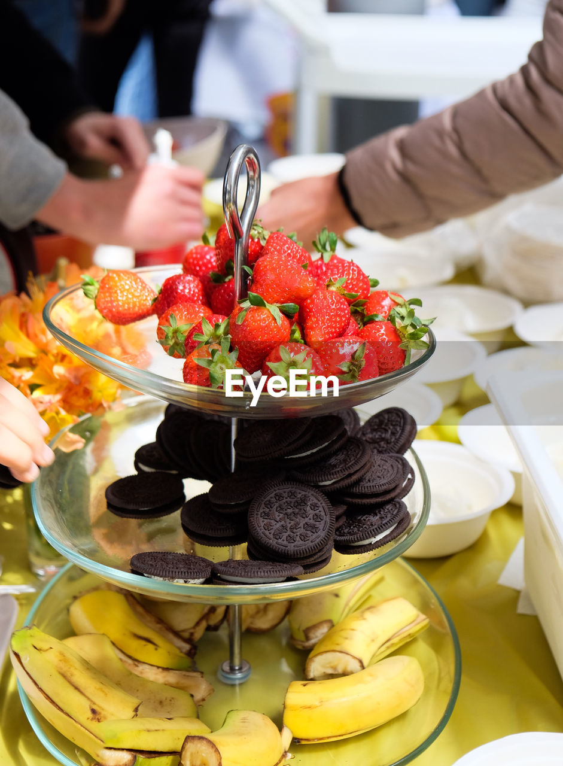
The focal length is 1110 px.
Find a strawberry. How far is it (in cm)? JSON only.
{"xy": [257, 330], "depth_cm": 55.4}
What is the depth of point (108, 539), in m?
0.608
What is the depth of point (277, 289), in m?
0.575
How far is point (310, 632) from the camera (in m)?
0.660
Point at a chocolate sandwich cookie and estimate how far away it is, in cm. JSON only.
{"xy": [254, 571], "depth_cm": 53.5}
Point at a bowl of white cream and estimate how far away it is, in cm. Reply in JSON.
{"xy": [458, 498], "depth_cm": 76.8}
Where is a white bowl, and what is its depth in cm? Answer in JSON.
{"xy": [469, 311], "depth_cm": 111.5}
